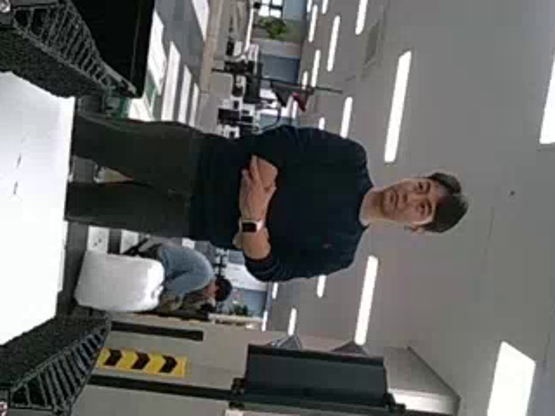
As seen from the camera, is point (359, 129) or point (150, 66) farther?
point (359, 129)

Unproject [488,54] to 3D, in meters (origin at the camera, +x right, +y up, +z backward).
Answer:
(1.619, 1.187, -2.992)

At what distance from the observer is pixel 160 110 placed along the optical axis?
4.030 m

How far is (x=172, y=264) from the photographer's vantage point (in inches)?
128.48

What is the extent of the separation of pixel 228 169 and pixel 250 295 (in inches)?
381.29

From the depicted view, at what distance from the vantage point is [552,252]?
210.8cm

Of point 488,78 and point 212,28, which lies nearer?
point 488,78

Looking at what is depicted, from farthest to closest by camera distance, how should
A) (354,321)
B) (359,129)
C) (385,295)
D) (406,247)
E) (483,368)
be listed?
(359,129) > (354,321) > (385,295) > (406,247) > (483,368)

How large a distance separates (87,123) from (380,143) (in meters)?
4.477

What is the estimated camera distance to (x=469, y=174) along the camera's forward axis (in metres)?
2.999

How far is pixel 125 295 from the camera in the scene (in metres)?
2.441

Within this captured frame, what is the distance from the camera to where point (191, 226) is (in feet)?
3.784

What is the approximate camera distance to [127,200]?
1.143 m

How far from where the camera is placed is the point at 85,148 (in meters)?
1.122

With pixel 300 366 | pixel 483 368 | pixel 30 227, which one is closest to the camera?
pixel 30 227

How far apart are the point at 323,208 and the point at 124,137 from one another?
0.647m

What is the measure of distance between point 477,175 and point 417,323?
140.9 cm

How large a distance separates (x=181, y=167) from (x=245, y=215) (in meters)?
0.250

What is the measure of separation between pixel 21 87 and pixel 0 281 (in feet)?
0.835

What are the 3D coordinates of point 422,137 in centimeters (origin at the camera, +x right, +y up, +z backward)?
(145.6, 71.3, -390.2)

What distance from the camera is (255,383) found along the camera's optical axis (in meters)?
1.862

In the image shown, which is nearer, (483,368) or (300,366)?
(300,366)

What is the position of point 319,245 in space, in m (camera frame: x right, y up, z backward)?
(0.133, -0.119, -1.213)
